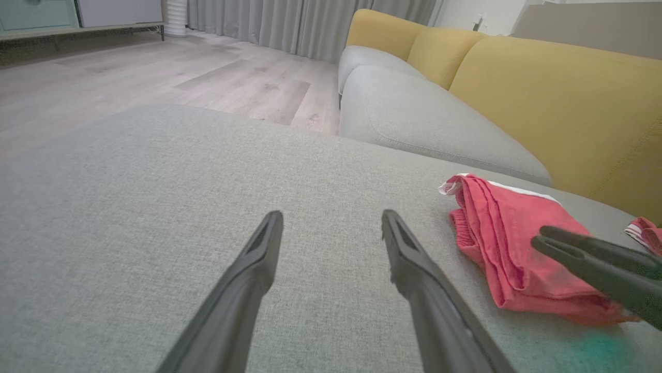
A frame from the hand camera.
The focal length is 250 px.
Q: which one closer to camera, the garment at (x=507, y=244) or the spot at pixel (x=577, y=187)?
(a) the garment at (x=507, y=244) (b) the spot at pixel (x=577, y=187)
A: (a)
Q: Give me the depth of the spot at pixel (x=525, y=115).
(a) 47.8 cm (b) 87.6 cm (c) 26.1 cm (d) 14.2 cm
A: (b)
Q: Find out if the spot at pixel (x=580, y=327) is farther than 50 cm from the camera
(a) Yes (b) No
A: (b)
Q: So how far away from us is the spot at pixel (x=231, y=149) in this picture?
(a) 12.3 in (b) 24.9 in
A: (a)
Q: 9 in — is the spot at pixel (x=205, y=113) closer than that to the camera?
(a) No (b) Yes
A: (a)
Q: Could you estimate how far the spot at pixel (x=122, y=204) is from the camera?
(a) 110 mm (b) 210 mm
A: (b)
